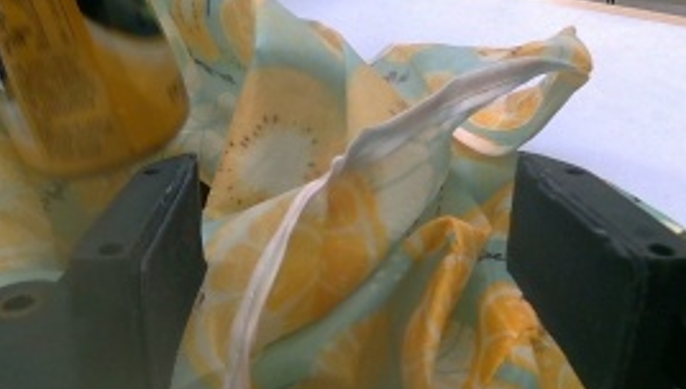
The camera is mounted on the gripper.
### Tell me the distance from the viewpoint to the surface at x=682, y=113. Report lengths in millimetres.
~329 mm.

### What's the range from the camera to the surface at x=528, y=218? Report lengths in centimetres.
~9.6 cm.

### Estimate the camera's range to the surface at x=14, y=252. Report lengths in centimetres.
~16.5 cm.

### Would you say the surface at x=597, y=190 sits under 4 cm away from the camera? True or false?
False.

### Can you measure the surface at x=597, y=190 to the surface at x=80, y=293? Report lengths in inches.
~3.0 in.

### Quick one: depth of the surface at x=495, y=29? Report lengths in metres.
~0.436 m.

